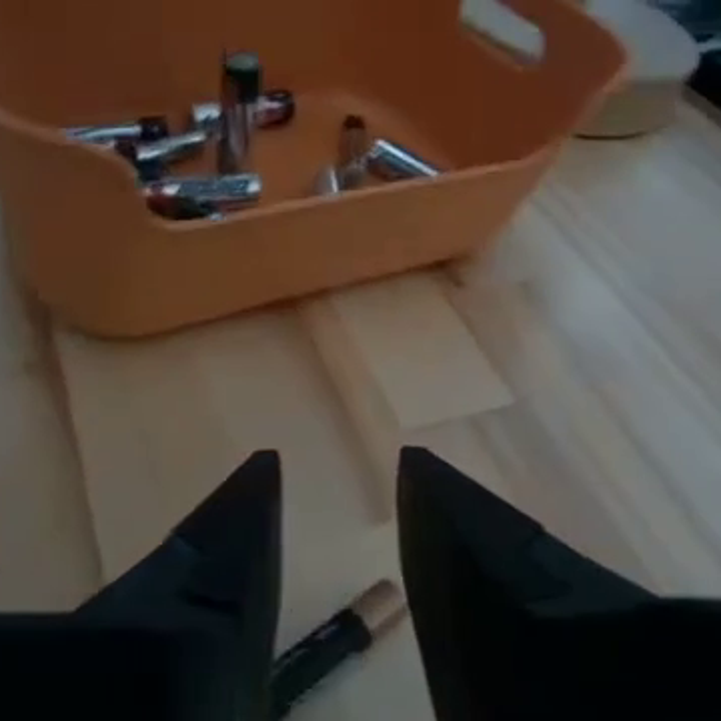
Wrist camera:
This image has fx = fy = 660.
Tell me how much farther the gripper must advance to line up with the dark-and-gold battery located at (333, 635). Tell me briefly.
It's 20 millimeters.
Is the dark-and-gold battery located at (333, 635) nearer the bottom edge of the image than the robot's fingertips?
Yes.
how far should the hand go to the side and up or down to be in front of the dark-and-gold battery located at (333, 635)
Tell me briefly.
Jog 5 millimeters right and 53 millimeters down.
